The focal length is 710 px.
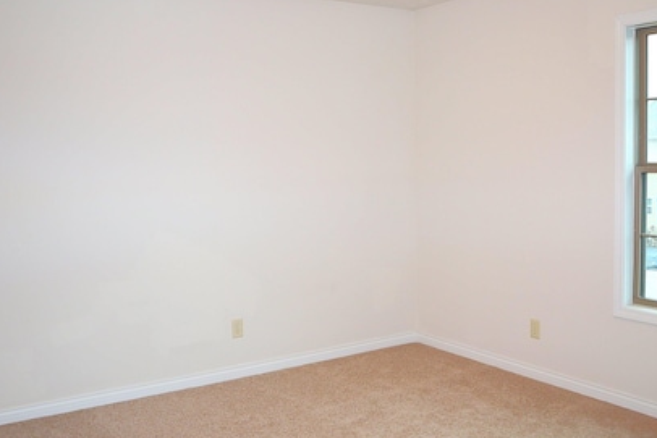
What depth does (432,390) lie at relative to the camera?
14.4 feet

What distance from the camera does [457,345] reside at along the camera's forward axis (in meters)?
5.15

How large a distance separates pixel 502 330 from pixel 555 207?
97cm

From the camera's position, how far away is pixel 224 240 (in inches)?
183

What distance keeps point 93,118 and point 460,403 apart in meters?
2.72

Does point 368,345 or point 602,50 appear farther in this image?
point 368,345

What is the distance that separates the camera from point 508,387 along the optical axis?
4.42 m

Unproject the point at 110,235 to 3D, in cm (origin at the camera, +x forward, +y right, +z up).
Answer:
(427, -129, -9)

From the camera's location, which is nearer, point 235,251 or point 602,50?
point 602,50

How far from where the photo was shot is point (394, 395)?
14.3ft

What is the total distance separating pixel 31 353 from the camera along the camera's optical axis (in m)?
4.09

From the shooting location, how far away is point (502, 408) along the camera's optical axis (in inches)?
160

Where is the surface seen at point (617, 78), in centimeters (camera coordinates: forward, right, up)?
(393, 163, 80)

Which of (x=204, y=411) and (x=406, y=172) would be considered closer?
(x=204, y=411)

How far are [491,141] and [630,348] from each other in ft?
5.23

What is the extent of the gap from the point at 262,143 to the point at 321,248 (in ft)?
2.85

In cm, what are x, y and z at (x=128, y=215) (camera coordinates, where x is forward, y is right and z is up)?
(432, -120, 2)

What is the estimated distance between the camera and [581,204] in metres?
4.18

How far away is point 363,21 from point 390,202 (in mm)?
1352

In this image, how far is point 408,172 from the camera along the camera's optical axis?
5.42 meters

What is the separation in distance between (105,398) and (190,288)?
0.81 meters
